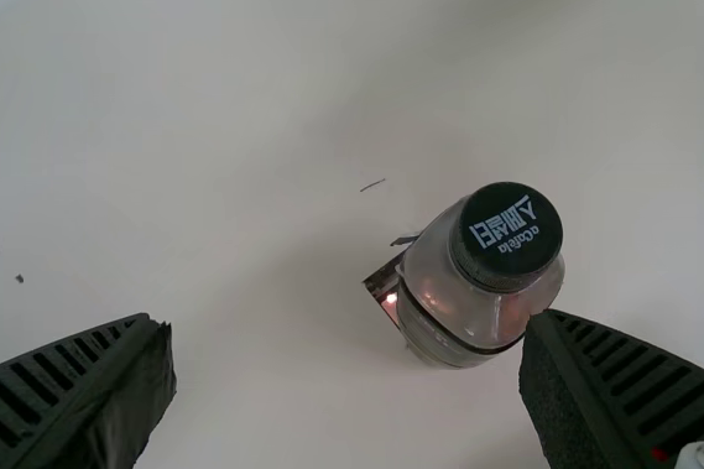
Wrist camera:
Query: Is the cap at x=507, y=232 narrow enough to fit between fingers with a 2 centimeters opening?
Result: no
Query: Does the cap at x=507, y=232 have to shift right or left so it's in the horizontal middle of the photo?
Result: left
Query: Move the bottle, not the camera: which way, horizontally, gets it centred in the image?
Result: left
